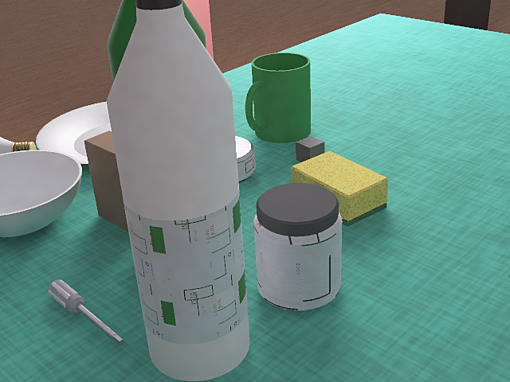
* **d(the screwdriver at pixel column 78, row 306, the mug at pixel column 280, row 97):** 0.42 m.
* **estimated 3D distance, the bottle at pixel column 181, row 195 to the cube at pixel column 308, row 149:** 0.42 m.
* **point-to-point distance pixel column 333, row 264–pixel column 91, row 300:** 0.24 m.
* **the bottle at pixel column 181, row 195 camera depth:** 0.45 m.
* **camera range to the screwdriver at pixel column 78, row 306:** 0.61 m.
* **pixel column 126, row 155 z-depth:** 0.45 m.
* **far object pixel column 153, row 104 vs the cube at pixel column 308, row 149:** The cube at pixel column 308, row 149.
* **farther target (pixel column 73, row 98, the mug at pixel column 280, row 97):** Pixel column 73, row 98.
